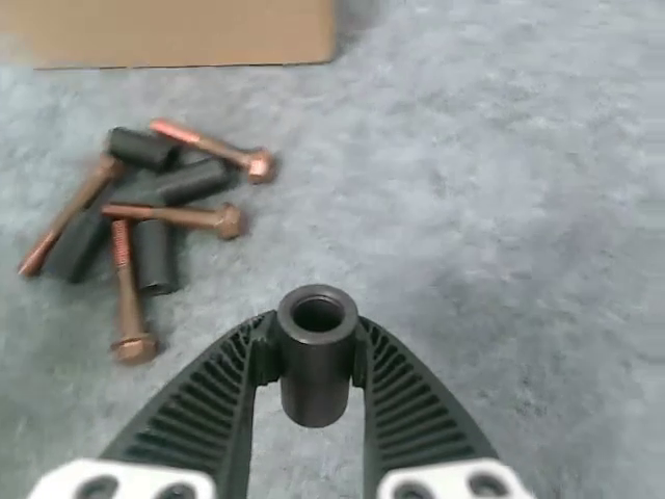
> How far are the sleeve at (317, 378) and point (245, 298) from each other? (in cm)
11.9 cm
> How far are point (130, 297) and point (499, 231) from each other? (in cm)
18.5 cm
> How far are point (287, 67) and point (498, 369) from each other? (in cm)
20.5 cm
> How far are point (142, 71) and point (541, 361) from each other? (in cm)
27.3 cm
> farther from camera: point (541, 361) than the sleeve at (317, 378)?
Yes
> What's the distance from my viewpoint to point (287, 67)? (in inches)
11.0 in
